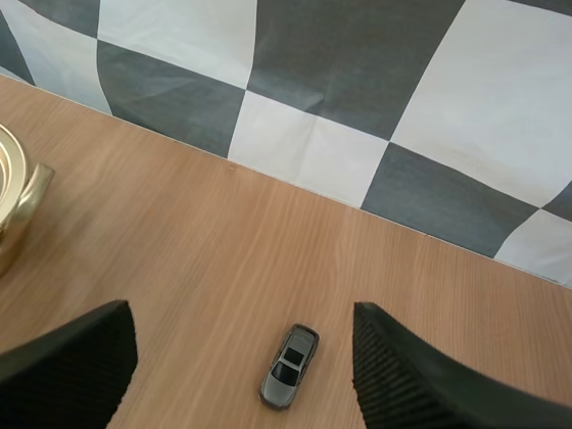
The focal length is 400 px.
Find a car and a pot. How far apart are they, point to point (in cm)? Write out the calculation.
Car: pixel (280, 385), depth ≈ 29.0 cm
Pot: pixel (1, 186), depth ≈ 28.9 cm
Offset in the image plane ≈ 25.3 cm
Depth offset = 29.0 - 28.9 = 0.1 cm
Distance = √(offset in the image plane² + depth offset²) = √(25.3² + 0.1²) = 25.3 cm
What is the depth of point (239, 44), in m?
0.375
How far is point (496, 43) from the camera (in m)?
0.296
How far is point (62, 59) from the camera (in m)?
0.437
